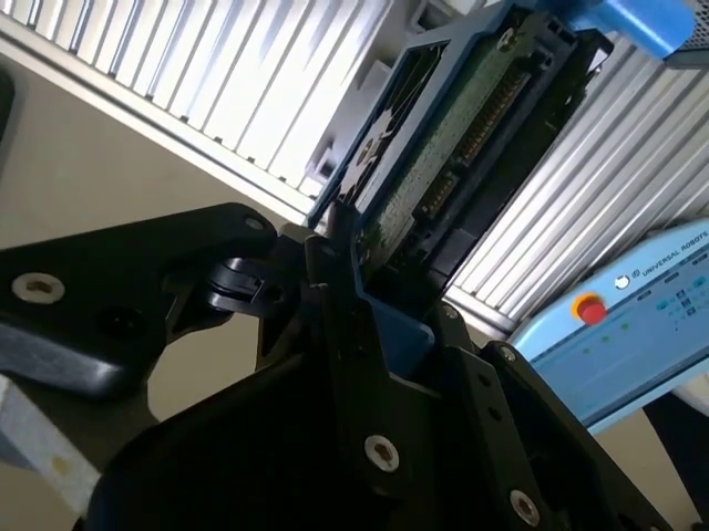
Query: distance camera the surface at x=156, y=185
Options: 1324 mm | 2431 mm
Result: 1324 mm
Query: distance camera the surface at x=483, y=40
Options: 131 mm | 75 mm | 401 mm | 229 mm
Result: 131 mm
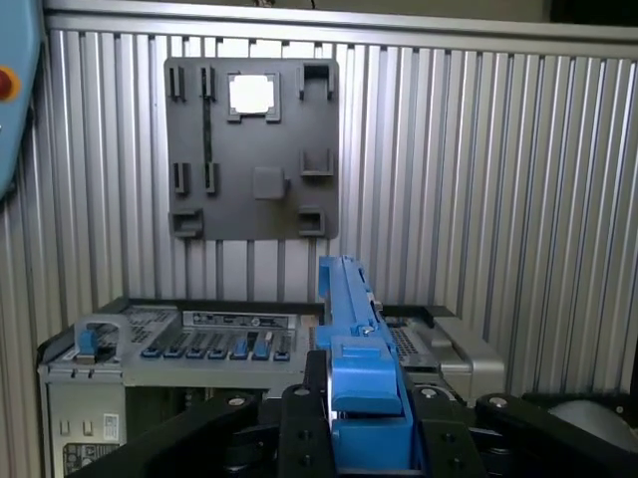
Query: distance camera the surface at x=302, y=151
Options: 471 mm | 2052 mm | 4282 mm | 983 mm
Result: 471 mm
Query: distance camera the disk at x=352, y=319
Options: 84 mm | 154 mm
Result: 154 mm
